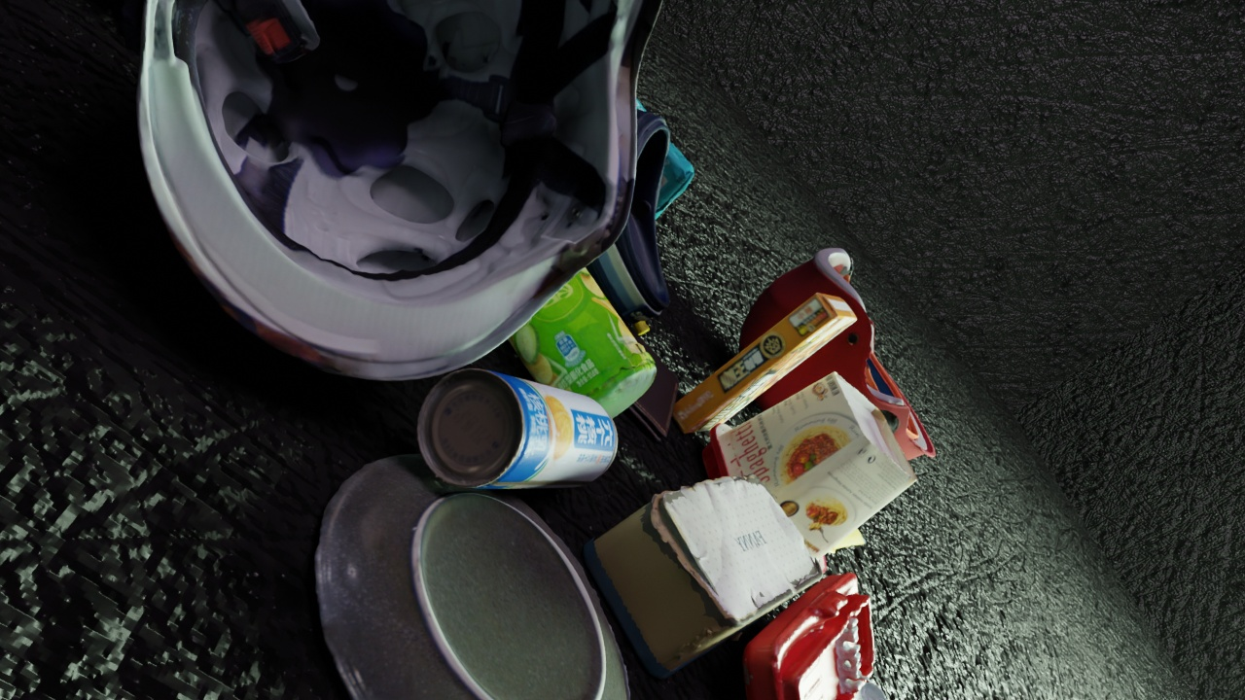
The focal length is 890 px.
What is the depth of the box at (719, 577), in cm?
53.2
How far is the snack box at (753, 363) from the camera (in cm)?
71.1
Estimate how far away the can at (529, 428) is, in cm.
45.2
